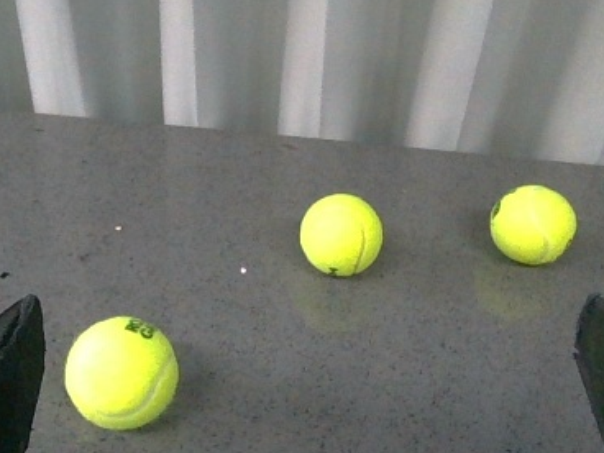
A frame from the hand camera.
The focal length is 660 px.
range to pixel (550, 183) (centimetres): 72.5
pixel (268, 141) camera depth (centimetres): 73.4
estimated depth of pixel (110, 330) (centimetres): 37.9
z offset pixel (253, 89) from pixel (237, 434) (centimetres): 32.3
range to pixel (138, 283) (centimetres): 51.3
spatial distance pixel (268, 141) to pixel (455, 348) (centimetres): 33.7
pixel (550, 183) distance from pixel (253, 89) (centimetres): 33.8
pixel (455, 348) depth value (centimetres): 49.6
